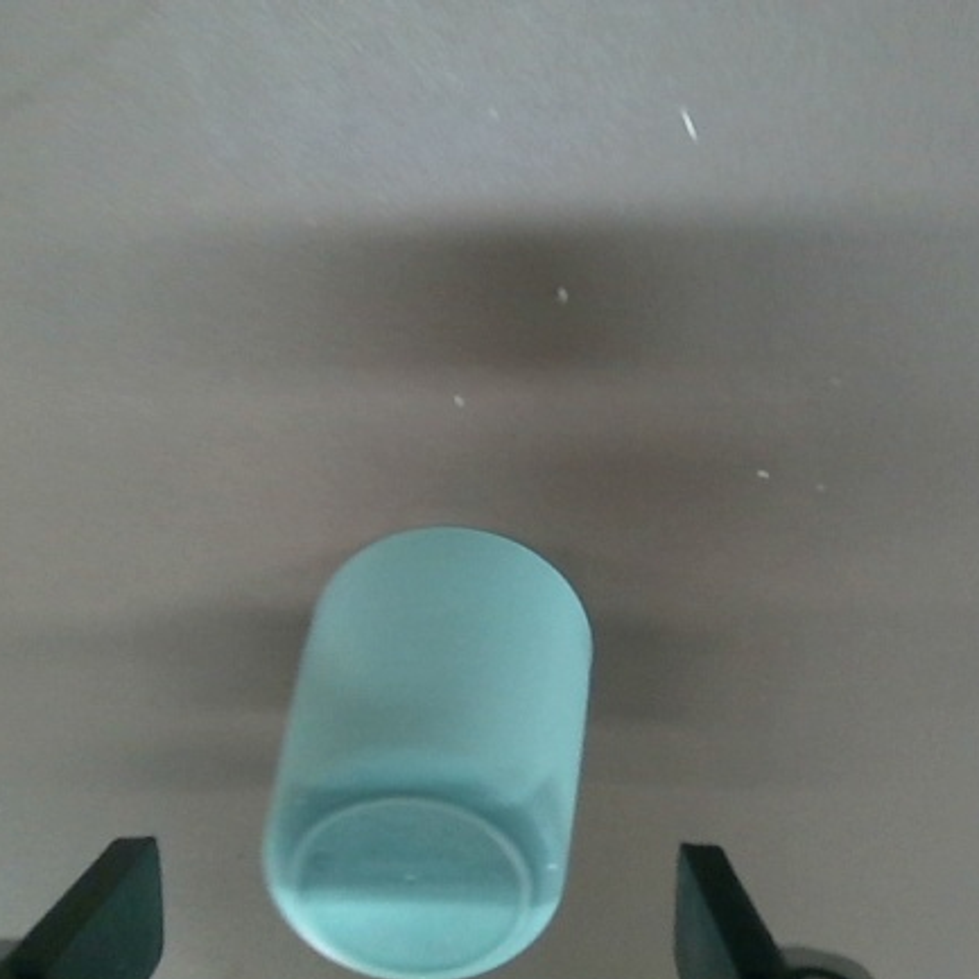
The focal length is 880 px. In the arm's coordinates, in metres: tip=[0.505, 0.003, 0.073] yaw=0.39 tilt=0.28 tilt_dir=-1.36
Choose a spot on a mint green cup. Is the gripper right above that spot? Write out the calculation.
Mint green cup: at (428, 758)
Going straight down, the gripper lands at: (427, 864)
Offset right in the image: about 0.001 m
Offset up in the image: about 0.027 m
Image right, in the arm's axes = (cos(yaw), sin(yaw)) = (cos(0.39), sin(0.39)) = (0.925, 0.380)
Image up, in the arm's axes = (-sin(yaw), cos(yaw)) = (-0.380, 0.925)
Move = offset right * image right + offset up * image up = 0.001 * (0.925, 0.380) + 0.027 * (-0.380, 0.925) = (-0.009, 0.025) m
Target = tip + move = (0.505, 0.003) + (-0.009, 0.025) = (0.496, 0.028) m
Distance to move = sqrt((-0.009)^2 + 0.025^2) = 0.027 m
Lined up (within 0.02 m)? 0.027 >= 0.02, so no
